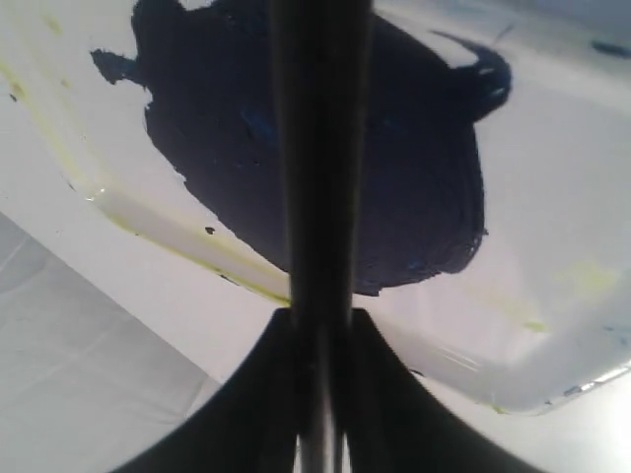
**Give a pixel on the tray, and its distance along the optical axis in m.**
(562,326), 0.166 m

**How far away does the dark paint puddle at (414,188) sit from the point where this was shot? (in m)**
0.146 m.

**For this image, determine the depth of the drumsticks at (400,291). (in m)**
I'd need a view that shows the drumsticks, and this one doesn't.

